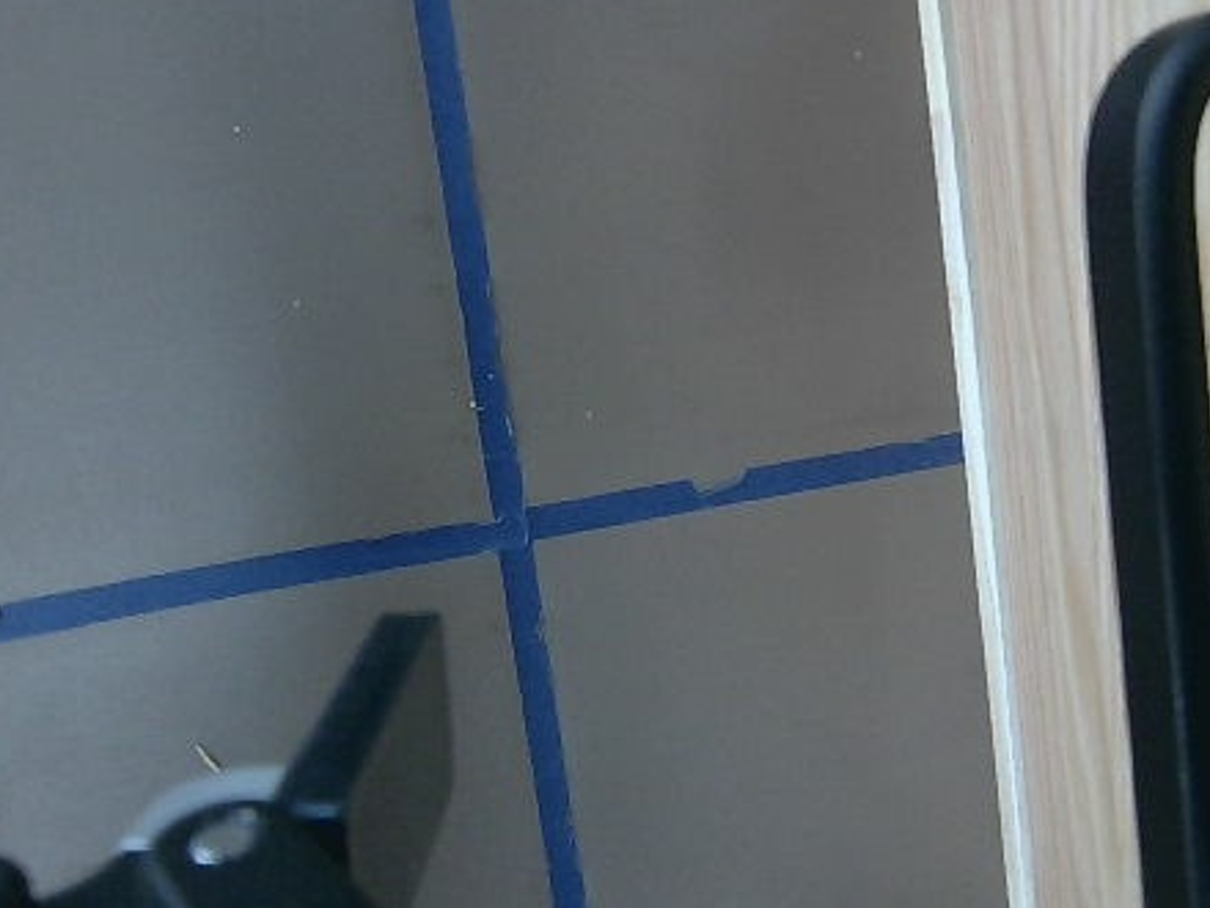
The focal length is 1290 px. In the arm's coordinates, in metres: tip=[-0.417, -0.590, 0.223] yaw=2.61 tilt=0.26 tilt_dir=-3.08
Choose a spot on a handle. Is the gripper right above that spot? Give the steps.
Handle: pixel (1153, 510)
Where the gripper would land: (627, 426)
Offset right in the image ≈ 0.031 m
Offset up in the image ≈ 0.020 m (measured in the arm's xy plane; from this camera angle, the point appears below the landing spot)
Image right, in the arm's axes = (cos(yaw), sin(yaw)) = (cos(2.61), sin(2.61)) = (-0.862, 0.507)
Image up, in the arm's axes = (-sin(yaw), cos(yaw)) = (-0.507, -0.862)
Move = offset right · image right + offset up · image up = 0.031 · (-0.862, 0.507) + 0.020 · (-0.507, -0.862) = (-0.037, -0.002) m
New position = tip + move = (-0.417, -0.590) + (-0.037, -0.002) = (-0.454, -0.592) m
Length of the move = √((-0.037)² + (-0.002)²) = 0.037 m
Lined up (within 0.02 m)? 0.037 ≥ 0.02, so no
